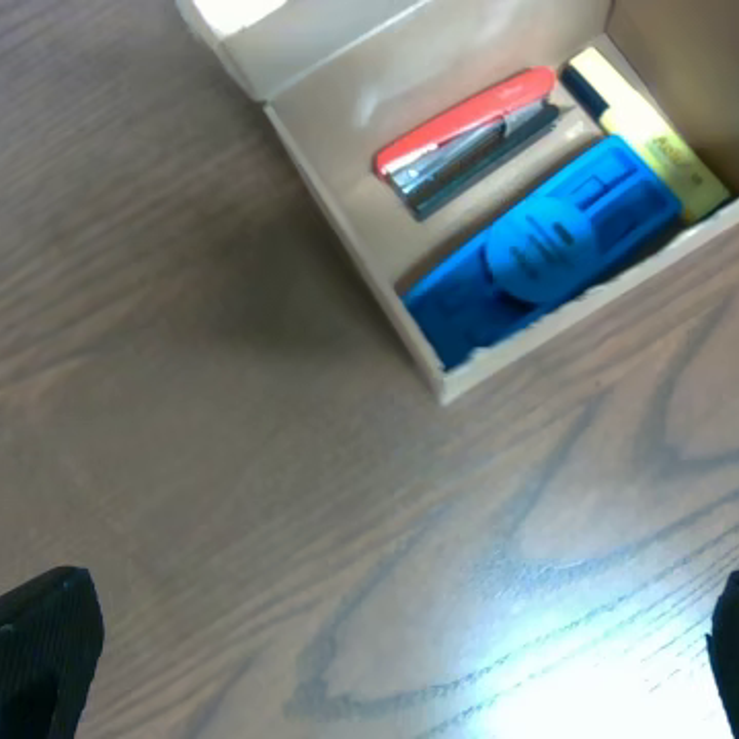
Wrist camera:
> How far off is the blue magnetic whiteboard duster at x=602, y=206 from the hand's fingertips, in cm? A rough figure will do. Leave out the unit.
28
> How far ahead of the fingertips is the box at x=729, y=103, measured along the gripper's pointing direction, in cm? A rough figure will do. Leave out the unit.
25
> Which way should you move, and how far in each direction, so you point directly at the box, in cm? A rough figure will do.
15 right; 5 up
